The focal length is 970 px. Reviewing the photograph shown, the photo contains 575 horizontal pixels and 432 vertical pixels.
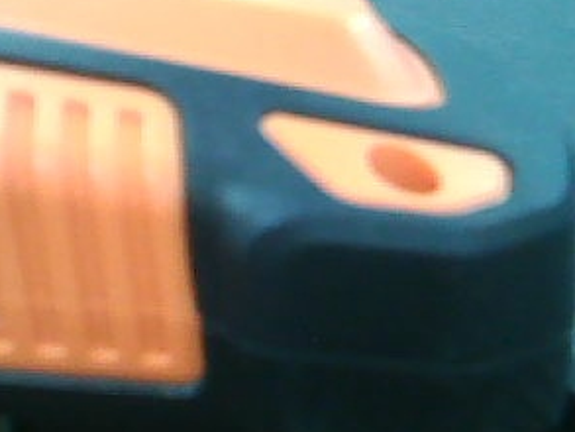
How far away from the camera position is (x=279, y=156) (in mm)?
68

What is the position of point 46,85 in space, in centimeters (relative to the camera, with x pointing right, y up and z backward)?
(-1.7, 0.9, -6.6)

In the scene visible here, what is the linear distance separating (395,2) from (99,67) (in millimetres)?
469

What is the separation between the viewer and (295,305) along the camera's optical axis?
0.068 metres

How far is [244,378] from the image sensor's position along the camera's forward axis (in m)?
0.072

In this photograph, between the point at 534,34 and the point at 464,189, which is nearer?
the point at 464,189

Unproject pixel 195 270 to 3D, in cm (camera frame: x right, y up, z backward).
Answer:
(-0.6, -0.4, -6.8)

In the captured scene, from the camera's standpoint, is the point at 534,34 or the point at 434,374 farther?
the point at 534,34

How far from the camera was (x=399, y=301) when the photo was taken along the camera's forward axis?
6.9 cm

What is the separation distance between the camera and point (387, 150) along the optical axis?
0.238 ft

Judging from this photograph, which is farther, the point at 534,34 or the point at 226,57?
the point at 534,34

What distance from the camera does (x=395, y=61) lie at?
0.271 feet

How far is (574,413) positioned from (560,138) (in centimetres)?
2.4

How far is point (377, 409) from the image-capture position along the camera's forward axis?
0.074 meters

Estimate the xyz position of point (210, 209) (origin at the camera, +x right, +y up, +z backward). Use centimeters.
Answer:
(-0.5, 0.0, -6.5)

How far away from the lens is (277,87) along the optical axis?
0.072 m

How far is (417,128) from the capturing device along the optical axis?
75 mm

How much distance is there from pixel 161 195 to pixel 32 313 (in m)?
0.013
